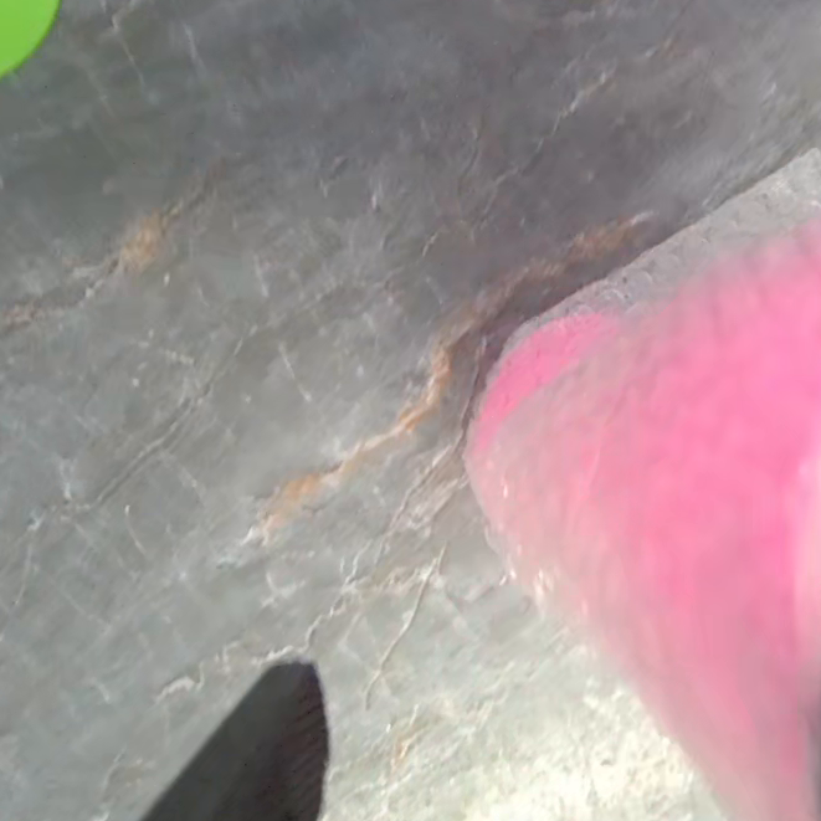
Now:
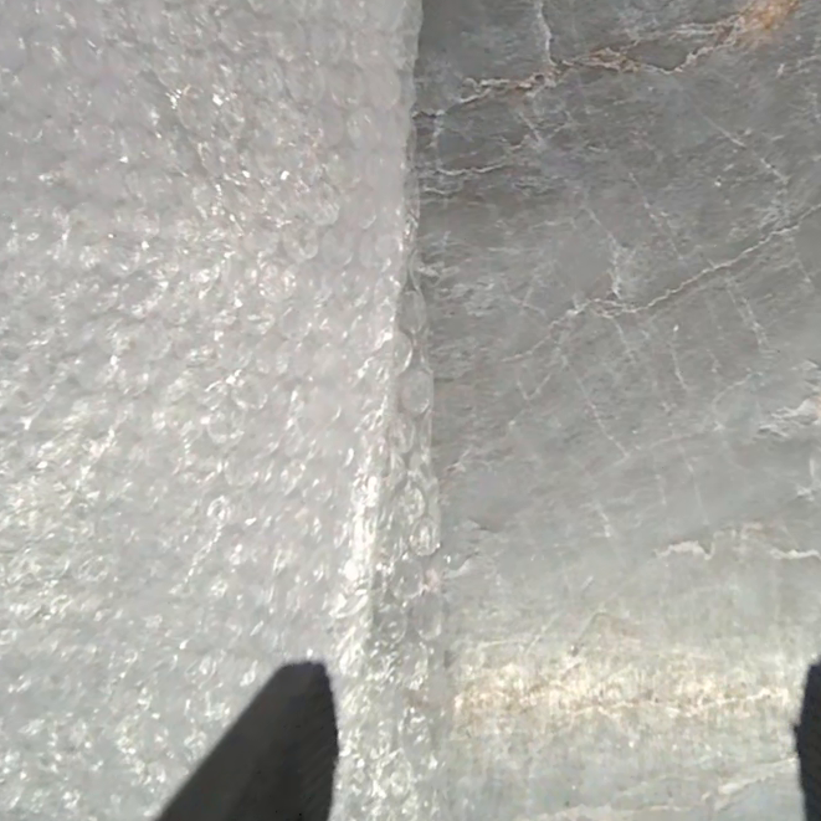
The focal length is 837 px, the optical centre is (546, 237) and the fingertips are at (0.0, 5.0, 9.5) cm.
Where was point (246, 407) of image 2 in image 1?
out of view
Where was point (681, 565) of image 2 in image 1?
[178, 701]
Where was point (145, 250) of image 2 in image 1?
out of view
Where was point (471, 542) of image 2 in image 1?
out of view
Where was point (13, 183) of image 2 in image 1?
out of view
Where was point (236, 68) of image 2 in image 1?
out of view
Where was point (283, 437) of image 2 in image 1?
out of view
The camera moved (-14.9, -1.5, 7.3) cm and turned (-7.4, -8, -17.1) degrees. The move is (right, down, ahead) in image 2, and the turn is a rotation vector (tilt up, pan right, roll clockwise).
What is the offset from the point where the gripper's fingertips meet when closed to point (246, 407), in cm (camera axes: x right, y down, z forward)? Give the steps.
Match in image 1: out of view, so can't triangulate
Depth ≈ 21.5 cm
Right of the camera ≈ -7.7 cm
Down from the camera ≈ 4.1 cm
Offset = (right, down, depth) - fingertips = (-7.7, 4.1, 21.5) - (0.0, 5.0, 9.5) = (-7.7, -0.9, 12.0) cm
Between the fingers? no
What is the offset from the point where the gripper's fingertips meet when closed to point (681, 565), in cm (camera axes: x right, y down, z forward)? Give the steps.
Match in image 1: (178, 701)
Lens distortion: small
Without the rotation = (178, 701) rotated by (7.4, 8, 17.1) degrees = (233, 452)
Disparity in x = 233 - 681 = -448 px
Pixels from centre = 233 - 546 = -313 px
Depth = (focal length * move right - pixels from centre * move ahead) / disparity = (837 * (-14.9) - (-313) * 7.3) / (-448) = (-12471.3 - (-2284.9)) / (-448) = -10186.4 / (-448) = 22.7 cm
Right of the camera ≈ 3.7 cm
Down from the camera ≈ 8.4 cm
Offset = (right, down, depth) - fingertips = (3.7, 8.4, 22.7) - (0.0, 5.0, 9.5) = (3.7, 3.4, 13.2) cm
Between the fingers? no
